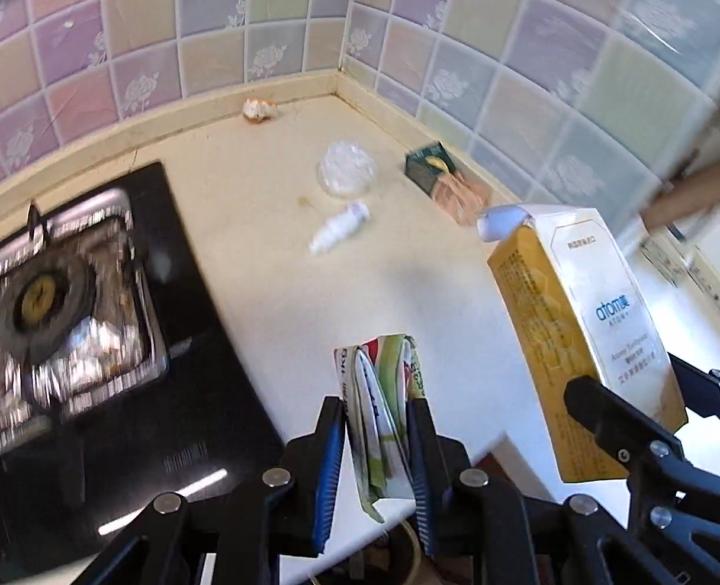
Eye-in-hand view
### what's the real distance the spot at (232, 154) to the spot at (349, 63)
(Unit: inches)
Straight line: 11 in.

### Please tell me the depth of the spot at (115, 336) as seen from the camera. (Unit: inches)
The camera is 10 in from the spot at (115, 336).

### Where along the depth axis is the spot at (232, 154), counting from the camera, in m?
The spot at (232, 154) sits about 0.44 m away.

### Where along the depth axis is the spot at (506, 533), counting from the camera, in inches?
Approximately 2 in.

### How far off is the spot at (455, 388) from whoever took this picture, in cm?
29 cm or so.

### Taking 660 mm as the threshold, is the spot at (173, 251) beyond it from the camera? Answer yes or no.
no

